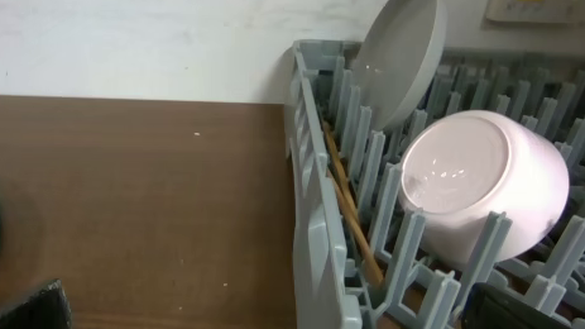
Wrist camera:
- How far ahead of your fingertips is the plate @ (x=403, y=44), counting only the way the gripper faces, in centimetres?
- 36cm
- Figure out whether the plate @ (x=403, y=44) lies left or right of the hand.
- right
